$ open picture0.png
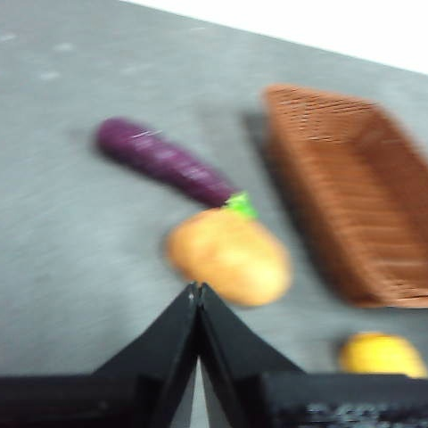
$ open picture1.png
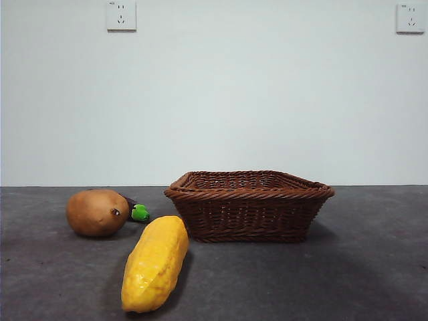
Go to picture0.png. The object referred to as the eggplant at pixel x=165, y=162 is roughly 0.14 metres long.
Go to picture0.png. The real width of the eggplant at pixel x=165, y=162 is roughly 0.04 metres.
